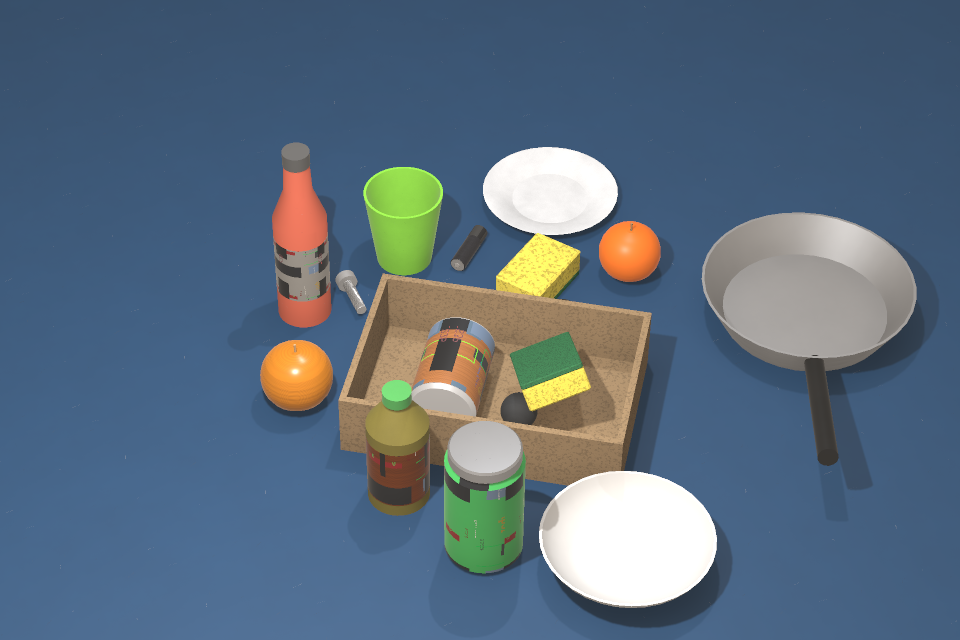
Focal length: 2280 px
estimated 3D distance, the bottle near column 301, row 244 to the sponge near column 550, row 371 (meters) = 0.3
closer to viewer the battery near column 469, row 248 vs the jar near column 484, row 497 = jar
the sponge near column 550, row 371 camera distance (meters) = 2.4
